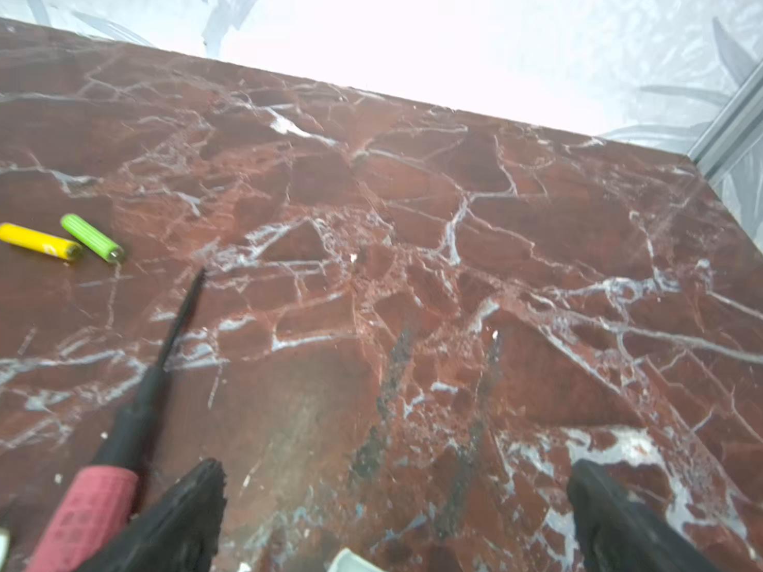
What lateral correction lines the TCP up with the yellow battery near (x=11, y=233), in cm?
left: 21.6 centimetres
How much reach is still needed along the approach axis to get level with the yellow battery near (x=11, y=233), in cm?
approximately 13.0 centimetres
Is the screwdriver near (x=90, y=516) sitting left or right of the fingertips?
left
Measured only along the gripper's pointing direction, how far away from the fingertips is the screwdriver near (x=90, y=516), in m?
approximately 0.014 metres
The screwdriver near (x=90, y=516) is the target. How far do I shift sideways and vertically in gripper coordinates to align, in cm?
left: 10.5 centimetres, then down: 3.9 centimetres
